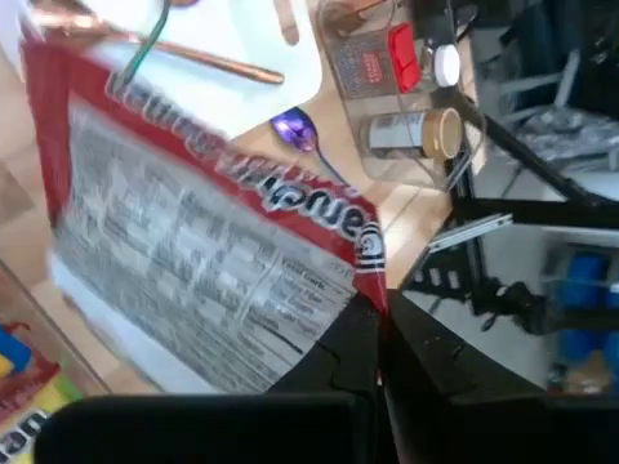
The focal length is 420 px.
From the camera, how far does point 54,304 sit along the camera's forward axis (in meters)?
0.298

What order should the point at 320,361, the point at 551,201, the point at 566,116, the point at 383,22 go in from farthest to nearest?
the point at 566,116 > the point at 551,201 > the point at 383,22 > the point at 320,361

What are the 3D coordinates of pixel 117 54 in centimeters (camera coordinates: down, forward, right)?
(-12.4, 30.3, -13.3)

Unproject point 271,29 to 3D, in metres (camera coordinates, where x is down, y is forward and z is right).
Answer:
(-0.177, 0.368, -0.032)

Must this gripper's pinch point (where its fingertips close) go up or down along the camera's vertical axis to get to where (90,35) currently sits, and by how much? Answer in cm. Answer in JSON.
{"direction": "up", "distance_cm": 14.8}

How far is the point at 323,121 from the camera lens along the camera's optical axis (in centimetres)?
48.4

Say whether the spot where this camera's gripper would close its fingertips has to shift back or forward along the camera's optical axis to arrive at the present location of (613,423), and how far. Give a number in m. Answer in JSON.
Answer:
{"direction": "back", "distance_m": 0.075}

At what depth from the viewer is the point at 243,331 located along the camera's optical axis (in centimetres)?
12.8

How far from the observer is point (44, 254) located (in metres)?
0.291

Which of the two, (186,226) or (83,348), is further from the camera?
(83,348)

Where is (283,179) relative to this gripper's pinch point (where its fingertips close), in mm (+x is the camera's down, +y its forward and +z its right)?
(-36, 17, -27)

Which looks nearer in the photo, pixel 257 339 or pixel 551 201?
pixel 257 339

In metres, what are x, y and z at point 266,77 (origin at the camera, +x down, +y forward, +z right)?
(-0.135, 0.371, -0.037)

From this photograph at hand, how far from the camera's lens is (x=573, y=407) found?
33mm

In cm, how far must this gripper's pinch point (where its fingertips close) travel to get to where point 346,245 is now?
1.9

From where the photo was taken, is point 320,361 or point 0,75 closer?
point 320,361

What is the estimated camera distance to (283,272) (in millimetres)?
121

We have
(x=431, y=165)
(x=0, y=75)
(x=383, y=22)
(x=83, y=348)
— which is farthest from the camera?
(x=431, y=165)

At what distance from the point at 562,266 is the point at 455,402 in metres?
4.881

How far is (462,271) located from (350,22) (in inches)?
22.75

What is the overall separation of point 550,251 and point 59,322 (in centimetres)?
485.4

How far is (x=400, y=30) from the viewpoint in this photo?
0.432 meters

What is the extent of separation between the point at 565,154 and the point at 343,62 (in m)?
2.033

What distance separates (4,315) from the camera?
10.97 inches

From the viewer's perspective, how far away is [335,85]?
49.5 cm

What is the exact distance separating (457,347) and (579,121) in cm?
230.6

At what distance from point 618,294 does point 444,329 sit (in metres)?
4.681
